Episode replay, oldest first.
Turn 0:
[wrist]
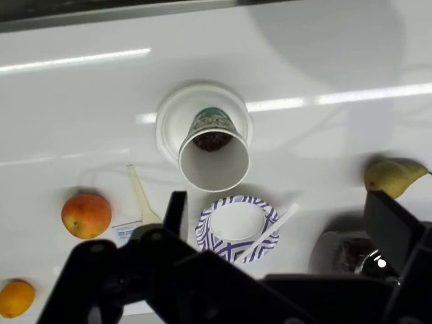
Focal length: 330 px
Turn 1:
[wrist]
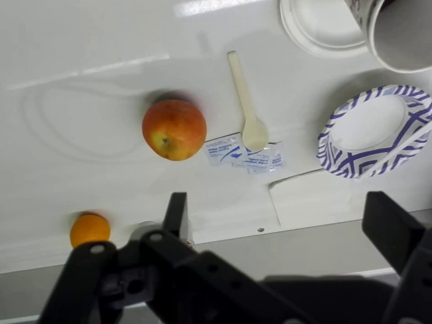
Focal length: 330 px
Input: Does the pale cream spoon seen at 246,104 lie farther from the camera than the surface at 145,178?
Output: no
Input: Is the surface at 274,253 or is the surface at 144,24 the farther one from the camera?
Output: the surface at 274,253
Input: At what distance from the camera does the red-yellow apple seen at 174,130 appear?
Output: 37.2 centimetres
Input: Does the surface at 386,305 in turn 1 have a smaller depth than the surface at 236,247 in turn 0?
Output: yes
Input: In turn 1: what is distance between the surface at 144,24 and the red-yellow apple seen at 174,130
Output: 11.4 centimetres
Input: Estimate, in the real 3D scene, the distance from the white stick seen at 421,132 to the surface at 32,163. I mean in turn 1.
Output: 52.5 centimetres
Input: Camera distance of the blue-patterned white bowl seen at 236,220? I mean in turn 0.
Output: 60.0 centimetres
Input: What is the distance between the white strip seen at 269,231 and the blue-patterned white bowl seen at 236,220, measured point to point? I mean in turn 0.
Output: 6.3 centimetres
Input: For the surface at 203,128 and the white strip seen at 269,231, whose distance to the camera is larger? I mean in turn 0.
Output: the white strip seen at 269,231
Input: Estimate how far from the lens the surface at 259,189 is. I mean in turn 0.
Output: 57.1 centimetres
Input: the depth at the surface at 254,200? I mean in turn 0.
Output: 54.3 centimetres
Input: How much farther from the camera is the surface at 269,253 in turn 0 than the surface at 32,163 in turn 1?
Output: 17.5 centimetres
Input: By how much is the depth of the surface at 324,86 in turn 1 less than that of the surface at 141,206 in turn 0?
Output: 17.3 centimetres
